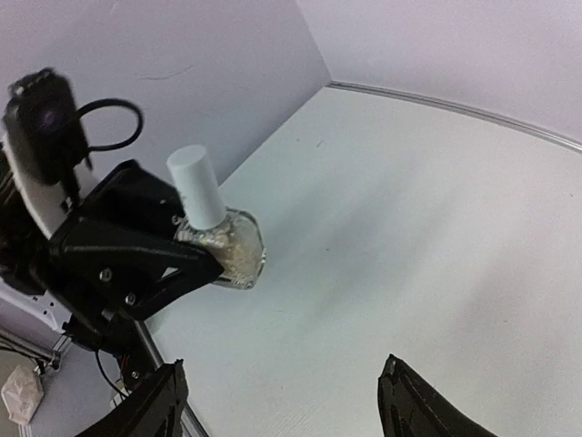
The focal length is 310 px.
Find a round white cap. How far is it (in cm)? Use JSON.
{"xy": [188, 164], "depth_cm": 10.6}
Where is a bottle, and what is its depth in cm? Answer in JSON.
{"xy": [227, 231], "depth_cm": 12.5}
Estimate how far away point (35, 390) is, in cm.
53.5
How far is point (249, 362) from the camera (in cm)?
42.0
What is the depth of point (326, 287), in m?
0.443
